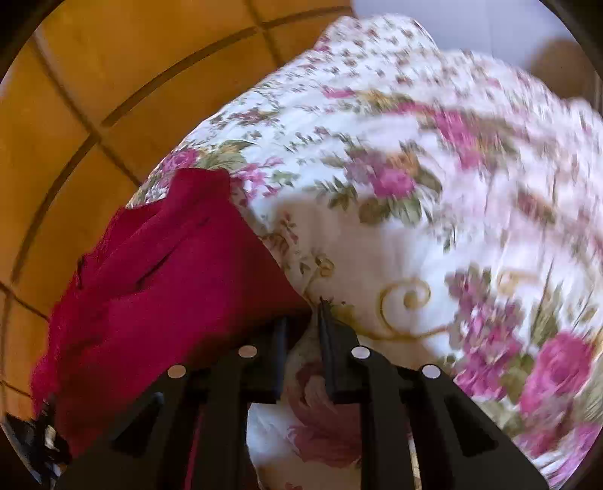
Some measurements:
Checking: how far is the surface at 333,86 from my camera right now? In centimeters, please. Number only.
27.3

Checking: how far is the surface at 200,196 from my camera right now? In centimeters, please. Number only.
15.5

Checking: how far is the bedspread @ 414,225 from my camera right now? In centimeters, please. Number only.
13.5

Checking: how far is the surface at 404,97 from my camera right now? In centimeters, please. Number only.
21.3

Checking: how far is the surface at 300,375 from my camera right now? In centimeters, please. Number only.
11.5

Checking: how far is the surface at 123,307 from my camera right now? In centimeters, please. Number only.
13.1

